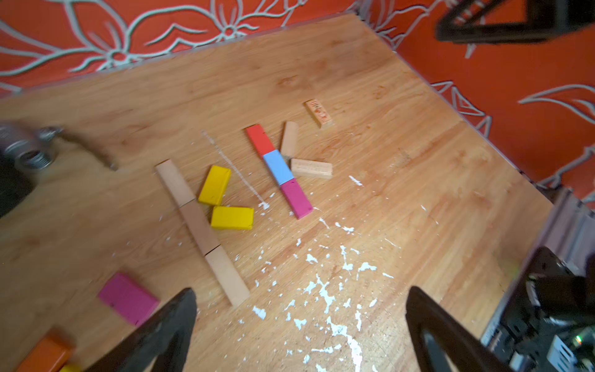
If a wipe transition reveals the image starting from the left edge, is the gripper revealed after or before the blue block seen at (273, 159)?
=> after
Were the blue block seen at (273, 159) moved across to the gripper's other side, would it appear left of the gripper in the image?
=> no
